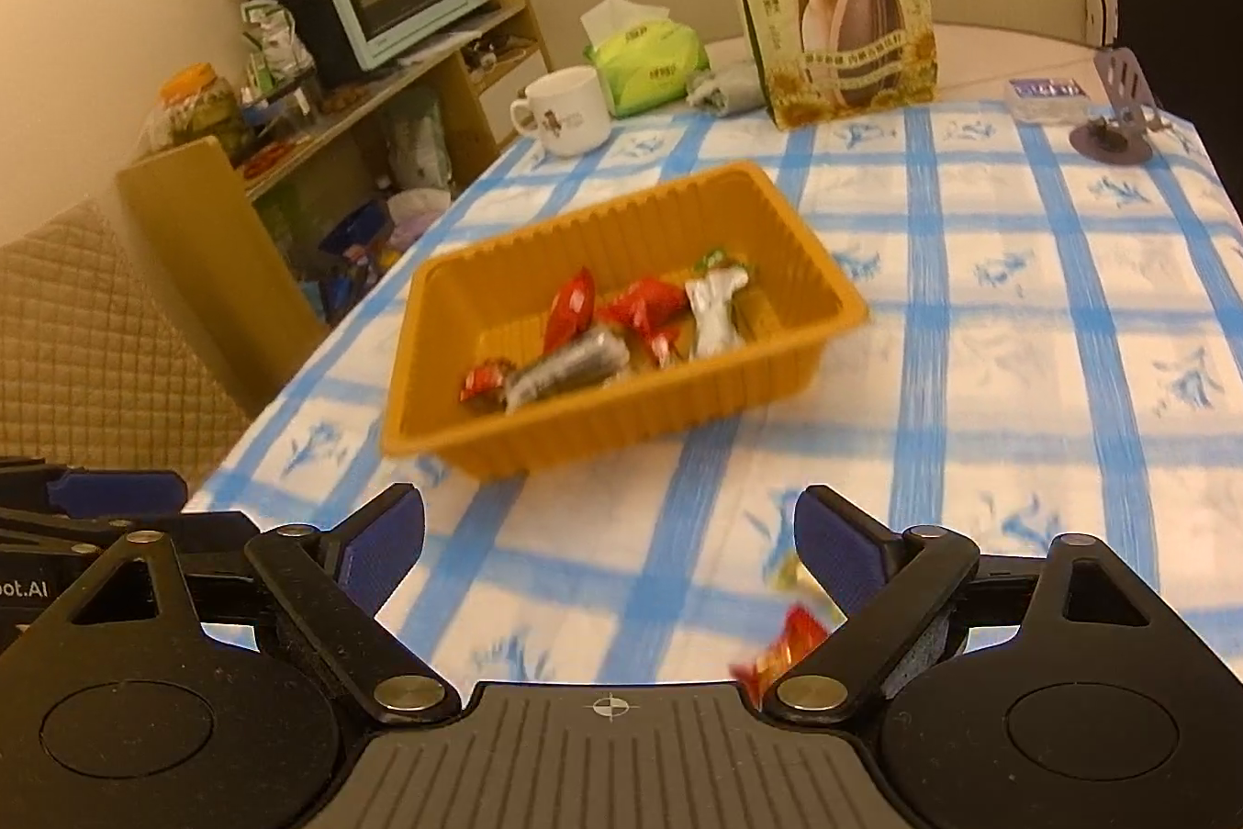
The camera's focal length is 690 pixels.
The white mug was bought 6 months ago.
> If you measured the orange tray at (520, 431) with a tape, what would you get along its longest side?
27.3 cm.
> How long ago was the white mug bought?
The white mug was bought 6 months ago.
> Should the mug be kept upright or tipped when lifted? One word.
Upright
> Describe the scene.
A black two-fingered gripper hovers over a table covered with a blue and white checked cloth. A plastic tray holding several small wrapped items sits in the middle, with a mug, a green tissue pack and a printed bag further back. Cluttered shelves and a quilted chair back are on the left.
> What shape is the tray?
Rectangular with rounded corners
